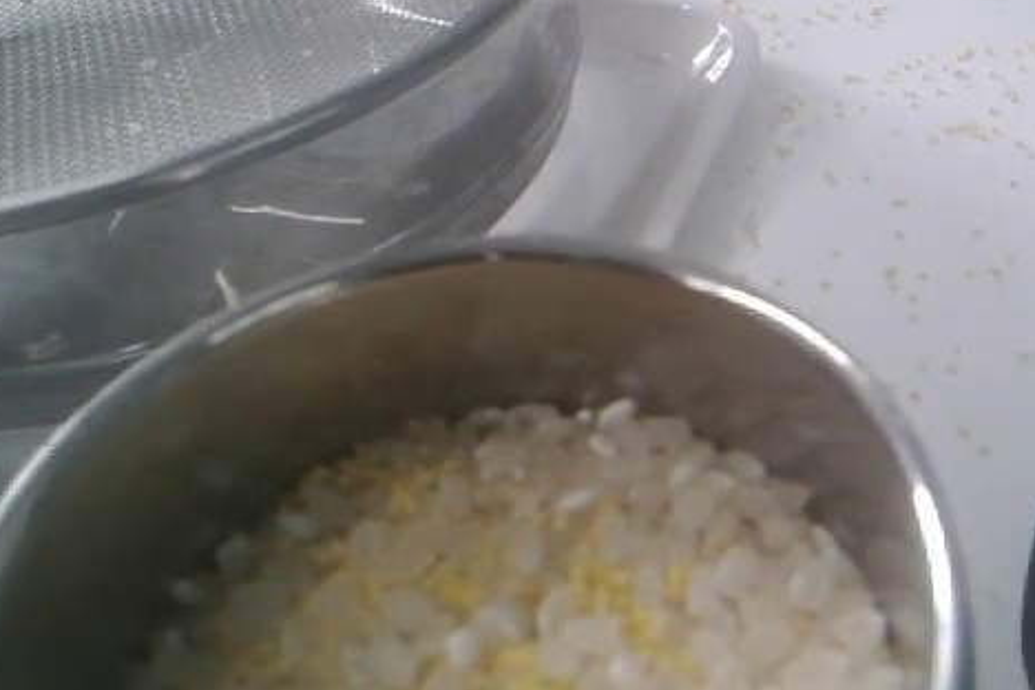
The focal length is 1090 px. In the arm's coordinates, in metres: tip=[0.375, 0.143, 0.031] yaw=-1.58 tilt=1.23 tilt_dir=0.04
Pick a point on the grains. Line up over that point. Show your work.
Grains: pixel (553, 629)
Where the gripper would land: (613, 562)
Offset right in the picture ≈ -0.003 m
Offset up in the picture ≈ -0.022 m
Picture right, in the arm's axes = (cos(yaw), sin(yaw)) = (cos(-1.58), sin(-1.58)) = (-0.009, -1.000)
Picture up, in the arm's axes = (-sin(yaw), cos(yaw)) = (1.000, -0.009)
Move = offset right · picture right + offset up · picture up = -0.003 · (-0.009, -1.000) + (-0.022) · (1.000, -0.009) = (-0.022, 0.003) m
Target = tip + move = (0.375, 0.143) + (-0.022, 0.003) = (0.353, 0.146) m
Distance to move = √((-0.022)² + 0.003²) = 0.022 m
Lined up before moving (within 0.02 m)? 0.022 ≥ 0.02, so no
